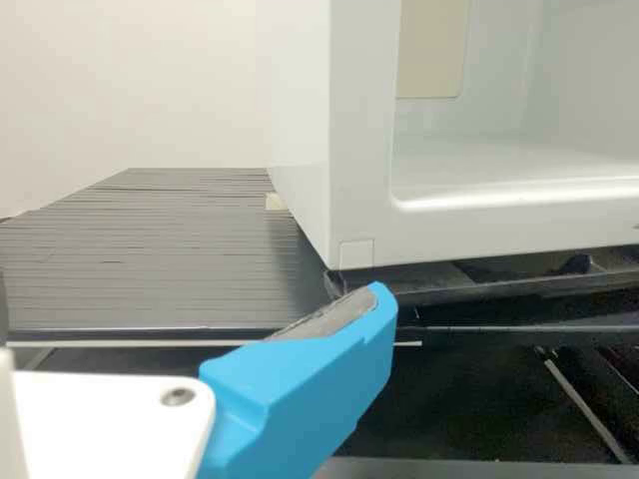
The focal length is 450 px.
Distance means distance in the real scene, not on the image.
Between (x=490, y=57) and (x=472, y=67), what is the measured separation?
0.070 ft

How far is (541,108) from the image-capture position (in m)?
0.49

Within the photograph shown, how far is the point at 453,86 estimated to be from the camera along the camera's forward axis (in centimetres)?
47.7

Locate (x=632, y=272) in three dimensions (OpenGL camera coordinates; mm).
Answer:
(200, -22, -288)

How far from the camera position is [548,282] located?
278 mm

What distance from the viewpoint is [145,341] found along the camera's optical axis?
300mm

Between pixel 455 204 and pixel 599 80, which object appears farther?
pixel 599 80

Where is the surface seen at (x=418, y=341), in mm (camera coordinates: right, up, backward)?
(62, -64, -281)

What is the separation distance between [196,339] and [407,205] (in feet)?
0.54

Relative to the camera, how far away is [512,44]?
48.2cm

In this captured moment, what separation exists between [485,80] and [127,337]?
437 mm

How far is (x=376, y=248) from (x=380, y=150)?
5.8 centimetres

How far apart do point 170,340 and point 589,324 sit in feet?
0.88

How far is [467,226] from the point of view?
0.892 ft

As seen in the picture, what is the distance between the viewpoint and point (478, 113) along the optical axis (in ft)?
1.67

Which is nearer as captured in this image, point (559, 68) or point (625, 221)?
point (625, 221)

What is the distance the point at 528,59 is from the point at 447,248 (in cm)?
32.9

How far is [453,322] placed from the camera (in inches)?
11.22

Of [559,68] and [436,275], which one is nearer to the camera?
[436,275]

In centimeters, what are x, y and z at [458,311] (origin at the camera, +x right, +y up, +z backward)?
(9.0, -4.7, -29.2)

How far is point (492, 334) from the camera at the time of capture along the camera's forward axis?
0.920 ft
